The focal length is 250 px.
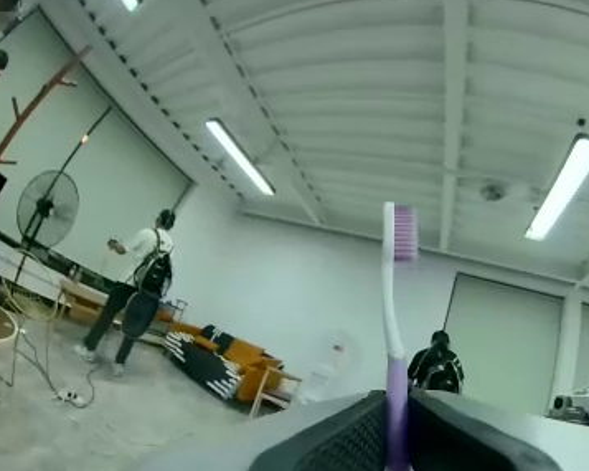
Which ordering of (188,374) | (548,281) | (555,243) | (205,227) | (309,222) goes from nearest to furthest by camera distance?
1. (555,243)
2. (548,281)
3. (188,374)
4. (309,222)
5. (205,227)

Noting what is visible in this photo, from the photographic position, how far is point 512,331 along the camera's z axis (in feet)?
7.00

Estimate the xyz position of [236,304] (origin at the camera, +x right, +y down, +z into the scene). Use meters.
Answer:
(-0.969, 1.094, 4.157)

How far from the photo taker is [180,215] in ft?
14.32

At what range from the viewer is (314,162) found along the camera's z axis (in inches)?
117.73

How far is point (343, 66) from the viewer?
175.2 cm

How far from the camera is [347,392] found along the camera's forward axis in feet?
8.84

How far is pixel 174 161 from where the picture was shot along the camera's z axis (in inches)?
160.39

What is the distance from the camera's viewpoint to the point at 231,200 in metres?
5.09

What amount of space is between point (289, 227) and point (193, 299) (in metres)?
2.17

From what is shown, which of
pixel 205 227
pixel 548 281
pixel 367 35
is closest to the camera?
pixel 367 35

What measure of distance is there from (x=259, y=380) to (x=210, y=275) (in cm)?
243.6

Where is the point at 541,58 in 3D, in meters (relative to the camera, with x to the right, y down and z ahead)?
(1.275, -1.131, 0.834)

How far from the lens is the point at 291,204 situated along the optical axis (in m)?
4.34

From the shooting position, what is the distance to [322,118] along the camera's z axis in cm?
233.2

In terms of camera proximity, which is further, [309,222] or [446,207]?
[309,222]

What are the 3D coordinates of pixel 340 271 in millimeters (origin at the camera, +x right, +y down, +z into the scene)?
(651, 524, 3591)

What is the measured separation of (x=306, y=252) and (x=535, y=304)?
11.439ft

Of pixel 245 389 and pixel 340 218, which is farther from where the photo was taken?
pixel 340 218

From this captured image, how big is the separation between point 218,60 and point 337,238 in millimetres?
2757

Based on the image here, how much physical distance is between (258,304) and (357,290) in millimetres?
1593

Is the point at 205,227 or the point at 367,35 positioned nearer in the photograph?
the point at 367,35

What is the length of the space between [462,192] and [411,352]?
2.00 m
